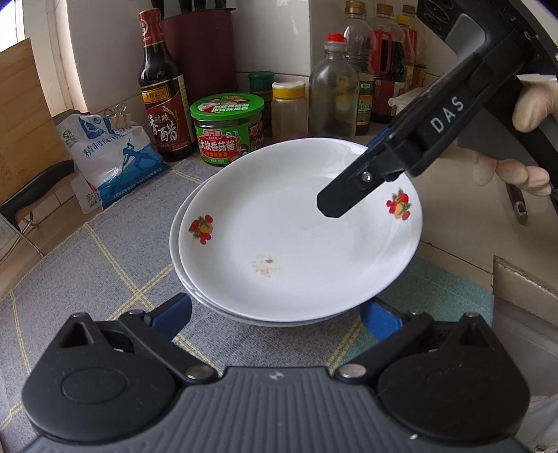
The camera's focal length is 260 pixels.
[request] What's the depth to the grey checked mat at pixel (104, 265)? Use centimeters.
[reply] around 22.3 cm
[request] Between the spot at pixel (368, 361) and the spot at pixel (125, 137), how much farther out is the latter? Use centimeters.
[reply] around 24.3 cm
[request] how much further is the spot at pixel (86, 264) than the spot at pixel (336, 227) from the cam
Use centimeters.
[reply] around 3.9 cm
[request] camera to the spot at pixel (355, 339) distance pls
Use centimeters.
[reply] around 16.4 cm
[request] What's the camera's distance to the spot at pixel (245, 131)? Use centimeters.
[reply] around 31.8 cm
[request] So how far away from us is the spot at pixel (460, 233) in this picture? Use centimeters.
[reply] around 23.4 cm
